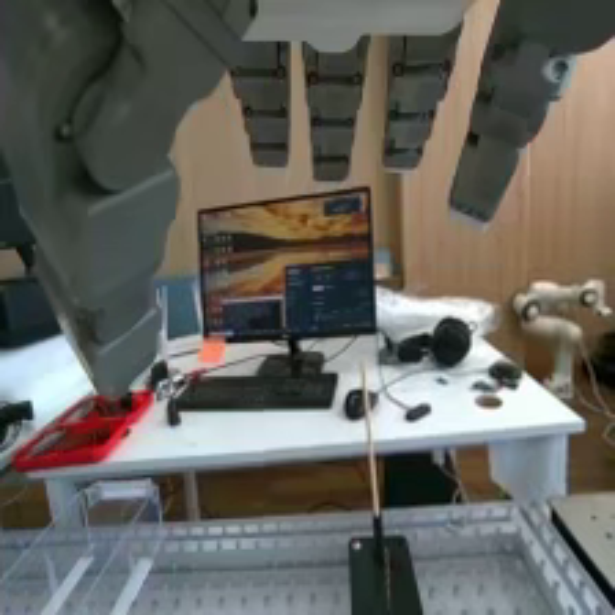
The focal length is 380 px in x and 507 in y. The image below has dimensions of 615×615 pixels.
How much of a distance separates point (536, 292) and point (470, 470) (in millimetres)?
1035

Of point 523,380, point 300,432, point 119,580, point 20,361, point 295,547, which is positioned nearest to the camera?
point 119,580

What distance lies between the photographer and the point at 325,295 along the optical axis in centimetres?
110.0

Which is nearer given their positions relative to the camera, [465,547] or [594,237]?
[465,547]

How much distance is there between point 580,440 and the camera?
204.9 cm

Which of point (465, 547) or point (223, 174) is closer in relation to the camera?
point (465, 547)

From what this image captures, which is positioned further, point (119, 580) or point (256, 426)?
point (256, 426)

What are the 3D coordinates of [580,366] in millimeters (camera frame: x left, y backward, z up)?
(-1946, -2695, -329)

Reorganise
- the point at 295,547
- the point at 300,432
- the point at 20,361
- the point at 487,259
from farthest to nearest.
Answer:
the point at 487,259
the point at 20,361
the point at 300,432
the point at 295,547

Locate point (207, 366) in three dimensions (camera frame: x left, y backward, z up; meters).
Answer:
(0.343, -1.241, -0.150)

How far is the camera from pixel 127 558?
15.89 inches

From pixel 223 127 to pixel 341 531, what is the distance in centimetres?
253.0

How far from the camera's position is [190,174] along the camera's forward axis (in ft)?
8.751

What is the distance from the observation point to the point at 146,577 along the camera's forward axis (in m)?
0.435

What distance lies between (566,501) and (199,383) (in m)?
0.908

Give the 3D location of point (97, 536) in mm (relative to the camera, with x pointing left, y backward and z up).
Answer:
(261, -455, -212)

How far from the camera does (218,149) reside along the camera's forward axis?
2.643 metres

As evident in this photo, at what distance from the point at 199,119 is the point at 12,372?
6.412ft

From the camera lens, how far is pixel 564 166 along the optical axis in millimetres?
2536

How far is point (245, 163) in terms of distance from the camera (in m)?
2.652

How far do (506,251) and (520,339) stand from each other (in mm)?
478

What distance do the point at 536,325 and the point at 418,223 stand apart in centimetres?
88.4

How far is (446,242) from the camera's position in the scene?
2.572 m
